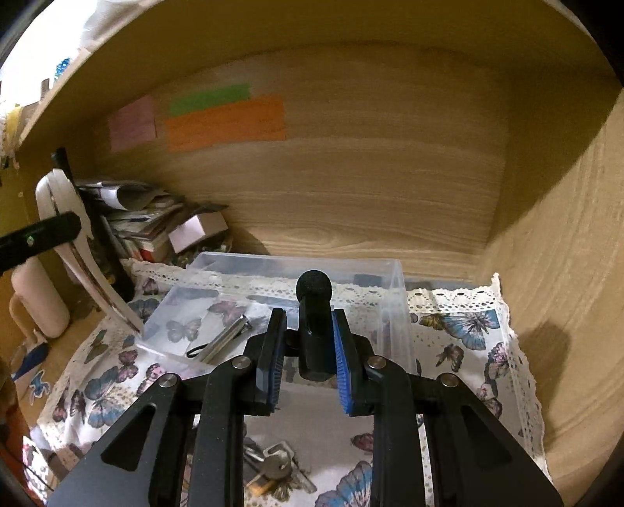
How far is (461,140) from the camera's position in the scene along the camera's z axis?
0.779 ft

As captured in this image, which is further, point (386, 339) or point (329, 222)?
point (329, 222)

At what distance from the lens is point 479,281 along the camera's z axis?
0.312 meters

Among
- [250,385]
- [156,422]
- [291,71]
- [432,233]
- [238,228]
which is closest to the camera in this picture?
[156,422]

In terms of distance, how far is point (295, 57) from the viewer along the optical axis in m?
0.226

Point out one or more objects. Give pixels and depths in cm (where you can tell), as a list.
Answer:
- metal tube (226, 339): 25.9 cm
- clear plastic box (296, 269)
- butterfly-print cloth (464, 324): 25.2 cm
- small black microphone (314, 312): 11.3 cm

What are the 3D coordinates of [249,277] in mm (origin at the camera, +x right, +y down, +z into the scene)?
(-79, 26, 331)

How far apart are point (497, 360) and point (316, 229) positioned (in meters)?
0.316

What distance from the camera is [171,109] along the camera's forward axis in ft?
0.944

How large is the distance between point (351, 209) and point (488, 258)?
22.8cm

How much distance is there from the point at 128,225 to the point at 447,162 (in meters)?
0.462

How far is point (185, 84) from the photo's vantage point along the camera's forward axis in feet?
0.855

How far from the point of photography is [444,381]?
6.5 centimetres

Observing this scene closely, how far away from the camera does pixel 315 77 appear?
0.238m

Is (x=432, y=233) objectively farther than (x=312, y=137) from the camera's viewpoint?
Yes

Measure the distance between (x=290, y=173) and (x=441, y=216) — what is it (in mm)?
225

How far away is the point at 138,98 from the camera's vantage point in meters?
0.276

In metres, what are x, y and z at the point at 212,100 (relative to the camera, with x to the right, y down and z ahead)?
(-0.134, -0.229, 0.275)
